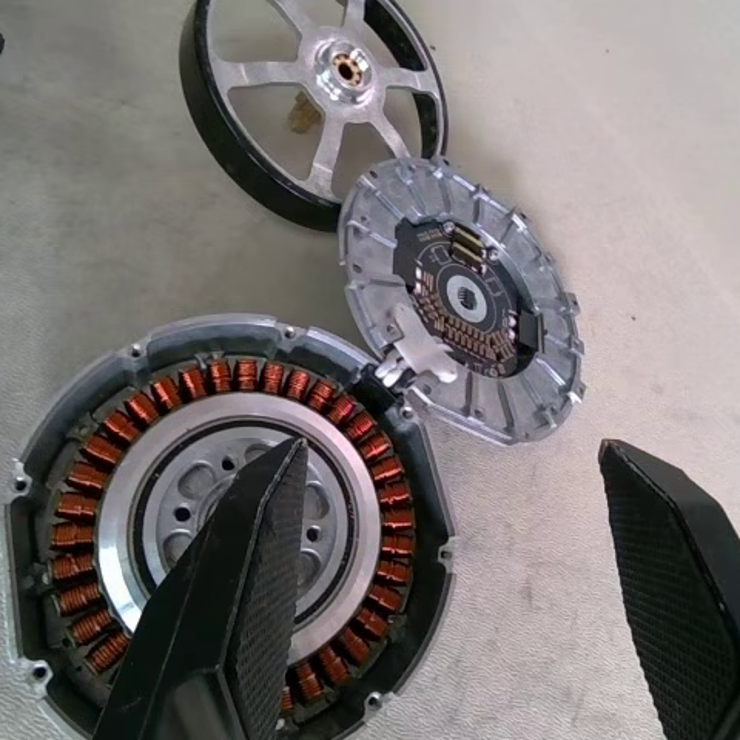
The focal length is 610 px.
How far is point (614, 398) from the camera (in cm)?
20.4
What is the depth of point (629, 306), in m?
0.222
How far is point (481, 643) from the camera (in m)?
0.157
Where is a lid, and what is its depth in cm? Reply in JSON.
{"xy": [463, 309], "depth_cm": 17.7}
